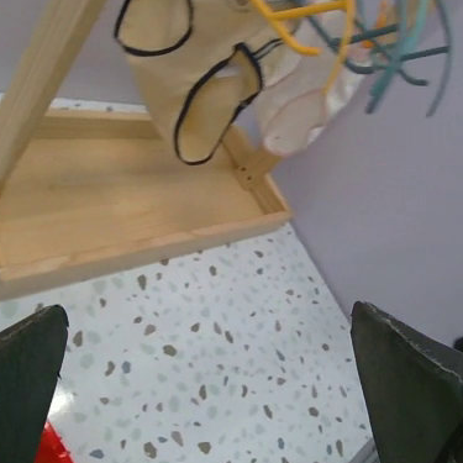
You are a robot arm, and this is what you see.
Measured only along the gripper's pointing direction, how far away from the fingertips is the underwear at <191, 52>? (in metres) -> 0.414 metres
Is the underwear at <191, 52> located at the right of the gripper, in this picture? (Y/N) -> N
